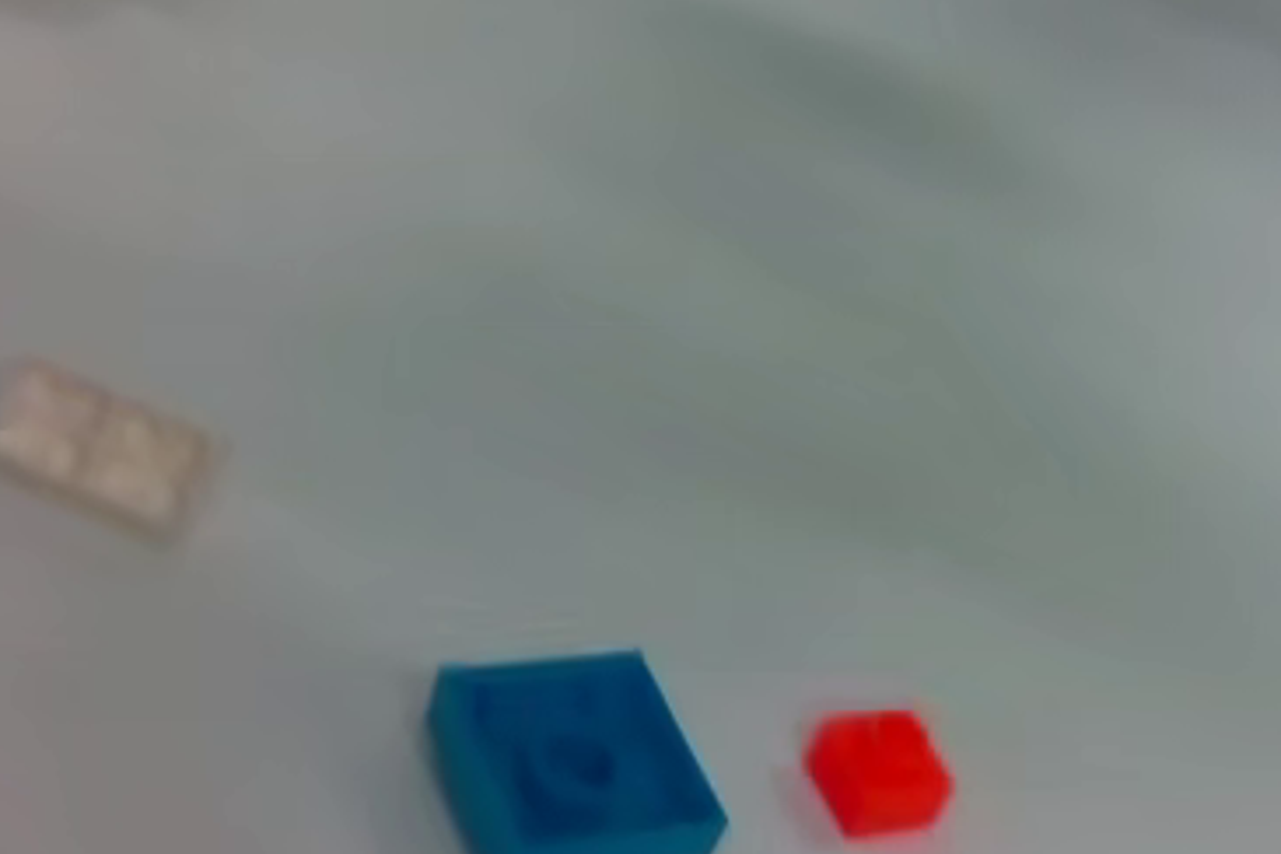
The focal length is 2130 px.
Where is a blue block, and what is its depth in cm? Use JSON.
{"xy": [575, 789], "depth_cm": 28.2}
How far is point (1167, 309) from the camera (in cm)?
45.0
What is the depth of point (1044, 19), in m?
0.540
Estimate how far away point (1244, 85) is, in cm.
54.7
